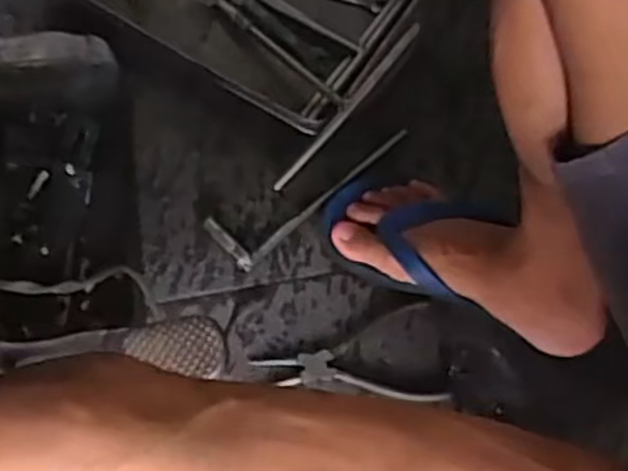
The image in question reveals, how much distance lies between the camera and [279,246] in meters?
0.72

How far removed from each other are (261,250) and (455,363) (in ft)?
0.65

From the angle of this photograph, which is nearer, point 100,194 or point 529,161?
point 529,161

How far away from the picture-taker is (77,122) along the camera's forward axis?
0.73 m

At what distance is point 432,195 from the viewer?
2.369ft

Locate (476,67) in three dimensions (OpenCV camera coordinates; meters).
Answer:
(0.156, -0.161, 0.779)

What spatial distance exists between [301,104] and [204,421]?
0.56m

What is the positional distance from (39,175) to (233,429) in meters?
0.53

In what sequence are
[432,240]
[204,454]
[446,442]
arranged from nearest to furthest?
[204,454], [446,442], [432,240]

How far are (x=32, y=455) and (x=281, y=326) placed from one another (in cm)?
49.4

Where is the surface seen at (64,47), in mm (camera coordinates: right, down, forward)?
(-218, -164, 699)

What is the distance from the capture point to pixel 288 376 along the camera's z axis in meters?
0.68

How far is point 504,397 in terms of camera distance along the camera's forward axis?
69.9 centimetres

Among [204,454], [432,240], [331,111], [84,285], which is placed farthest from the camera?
[331,111]

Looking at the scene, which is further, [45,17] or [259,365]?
[45,17]

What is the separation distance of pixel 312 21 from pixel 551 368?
399 millimetres

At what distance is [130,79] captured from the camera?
2.426 feet

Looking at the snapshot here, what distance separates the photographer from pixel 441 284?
0.68 m

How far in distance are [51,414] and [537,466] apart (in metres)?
0.19

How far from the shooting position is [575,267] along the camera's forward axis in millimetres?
595

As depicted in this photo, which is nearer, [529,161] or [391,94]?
[529,161]

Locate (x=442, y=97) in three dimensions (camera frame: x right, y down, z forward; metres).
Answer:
(0.123, -0.132, 0.774)

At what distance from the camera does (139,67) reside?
0.74 metres
